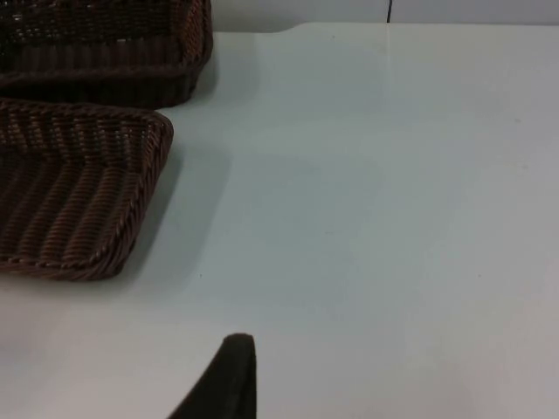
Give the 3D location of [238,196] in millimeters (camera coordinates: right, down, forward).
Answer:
(-39, -27, 528)

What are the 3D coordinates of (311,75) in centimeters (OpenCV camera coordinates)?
(4.1, -18.3, 65.5)

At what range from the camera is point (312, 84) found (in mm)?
643

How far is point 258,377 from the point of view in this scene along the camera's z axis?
0.41 m

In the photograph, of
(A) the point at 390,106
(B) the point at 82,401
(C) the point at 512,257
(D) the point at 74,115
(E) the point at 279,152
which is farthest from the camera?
(A) the point at 390,106

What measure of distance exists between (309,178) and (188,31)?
0.27 meters

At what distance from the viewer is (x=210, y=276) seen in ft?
1.54

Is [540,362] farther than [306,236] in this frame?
No

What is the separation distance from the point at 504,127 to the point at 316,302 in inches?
11.93

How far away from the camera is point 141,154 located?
53.1 cm

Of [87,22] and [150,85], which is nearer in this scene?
[150,85]

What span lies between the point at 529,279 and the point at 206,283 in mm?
275

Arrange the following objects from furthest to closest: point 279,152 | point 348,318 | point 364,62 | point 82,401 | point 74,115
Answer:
1. point 364,62
2. point 279,152
3. point 74,115
4. point 348,318
5. point 82,401

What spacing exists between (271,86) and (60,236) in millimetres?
303

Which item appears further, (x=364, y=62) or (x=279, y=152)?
(x=364, y=62)

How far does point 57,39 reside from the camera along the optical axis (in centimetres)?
68.7

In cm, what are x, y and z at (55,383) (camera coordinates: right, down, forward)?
(-17.0, 12.2, 41.0)

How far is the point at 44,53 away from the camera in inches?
26.68

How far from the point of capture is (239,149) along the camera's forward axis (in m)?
0.57

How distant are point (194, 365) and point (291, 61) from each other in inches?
16.45

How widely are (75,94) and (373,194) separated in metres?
0.33

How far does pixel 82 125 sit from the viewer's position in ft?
1.73

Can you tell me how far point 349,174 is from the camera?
1.781ft
